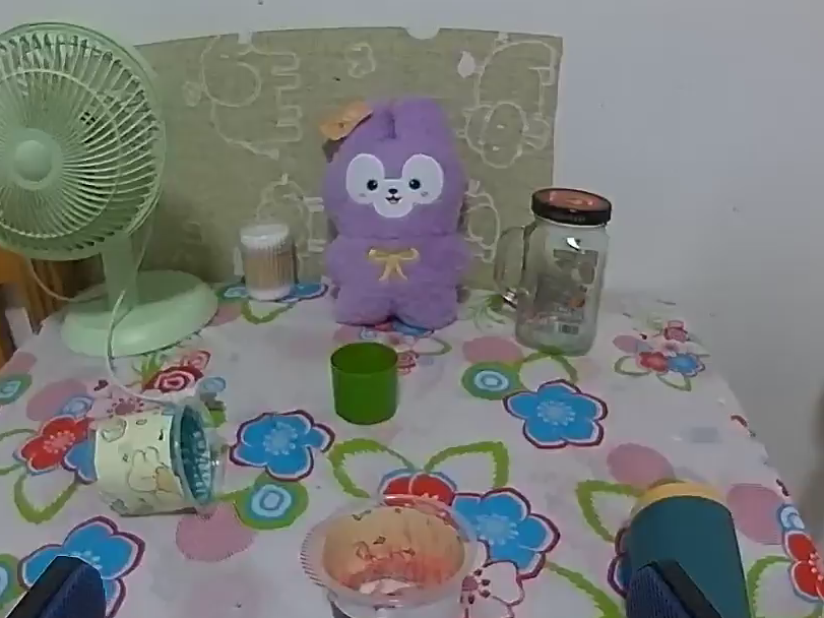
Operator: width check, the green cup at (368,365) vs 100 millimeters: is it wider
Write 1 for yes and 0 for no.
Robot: 0
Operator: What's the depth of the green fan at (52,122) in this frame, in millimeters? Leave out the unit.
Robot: 419
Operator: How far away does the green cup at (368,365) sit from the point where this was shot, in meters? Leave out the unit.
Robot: 0.494
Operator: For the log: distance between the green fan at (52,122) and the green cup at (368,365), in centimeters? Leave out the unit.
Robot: 32.4
